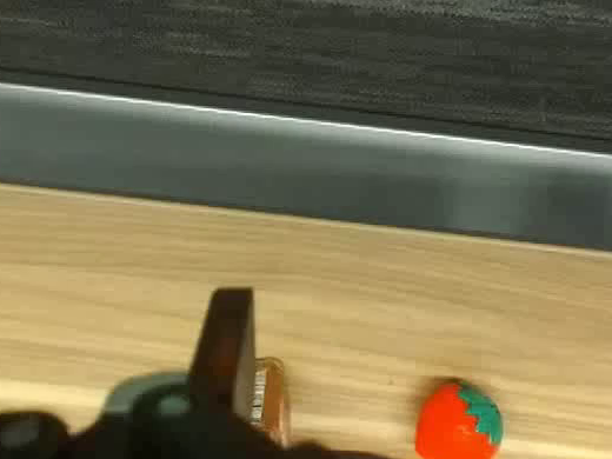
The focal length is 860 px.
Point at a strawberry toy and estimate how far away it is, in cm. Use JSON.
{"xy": [459, 430], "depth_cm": 46.1}
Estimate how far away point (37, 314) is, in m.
0.483
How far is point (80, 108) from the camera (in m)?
1.325
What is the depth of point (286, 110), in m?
1.388
